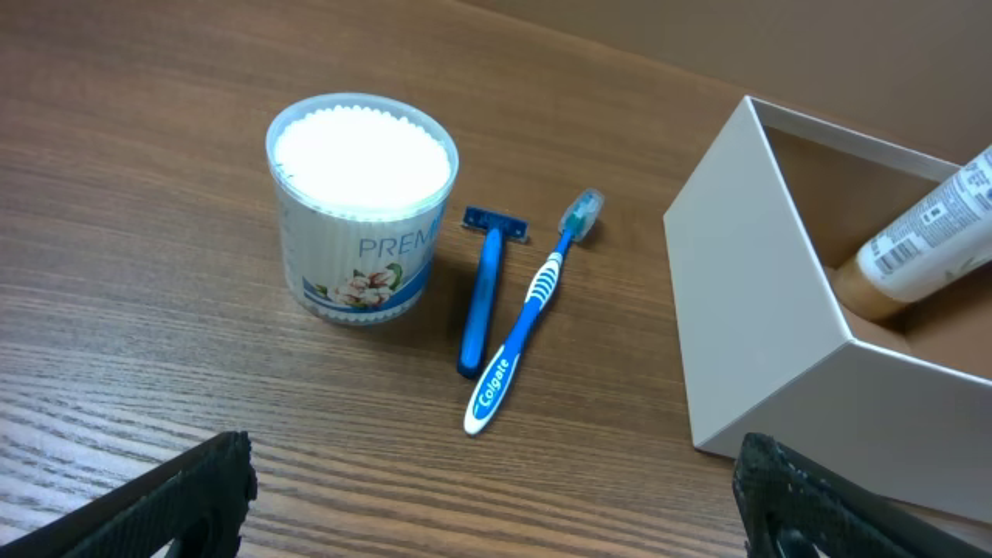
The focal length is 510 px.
> How far ahead of your fingertips is the toothbrush near (580, 216), counting only the way the gripper faces?
About 0.233 metres.
> which way to nudge the arm for the box near (865, 392), left or right
Right.
> How far is the blue razor near (504, 227) from the end of the gripper fingers?
About 0.229 metres.
> Tell me the sideways offset of the toothbrush near (580, 216) relative to the end effector.
0.052 metres to the right.
> How far ahead of the fingertips is the box near (865, 392), measured along the gripper's pointing direction?
About 0.084 metres.
